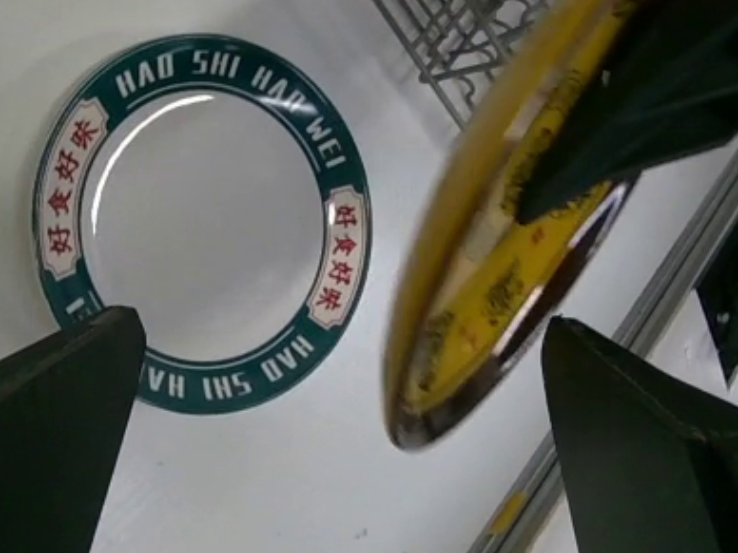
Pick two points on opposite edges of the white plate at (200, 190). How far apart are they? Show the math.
Real span ≈ 17.7 cm
Edges: (71, 98), (337, 339)
Span in pixels = √((337 - 71)² + (339 - 98)²) = 359 px
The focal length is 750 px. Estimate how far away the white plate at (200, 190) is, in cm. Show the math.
Depth = focal length × real span / span in pixels = 750 × 17.7 / 359 = 37.0 cm
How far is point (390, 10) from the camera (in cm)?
45.2
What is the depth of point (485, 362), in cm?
22.6
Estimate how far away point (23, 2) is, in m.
0.318
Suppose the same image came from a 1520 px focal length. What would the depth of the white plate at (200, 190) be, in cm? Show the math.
Depth = focal length × real span / span in pixels = 1520 × 17.7 / 359 = 74.9 cm
